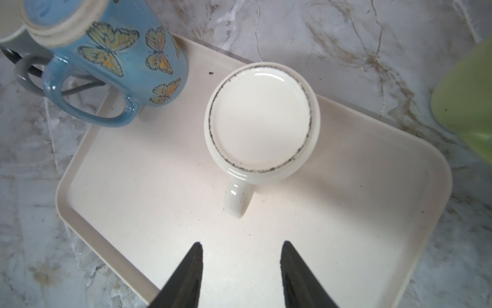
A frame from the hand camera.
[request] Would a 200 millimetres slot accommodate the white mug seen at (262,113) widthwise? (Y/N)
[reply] Y
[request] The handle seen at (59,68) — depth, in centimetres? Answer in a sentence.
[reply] Relative to the camera, the handle seen at (59,68) sits at a depth of 14.2 centimetres.
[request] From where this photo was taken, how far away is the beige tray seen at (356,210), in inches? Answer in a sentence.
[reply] Looking through the camera, the beige tray seen at (356,210) is about 6.6 inches away.
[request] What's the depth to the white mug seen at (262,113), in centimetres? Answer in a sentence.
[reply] Relative to the camera, the white mug seen at (262,113) sits at a depth of 11.5 centimetres.
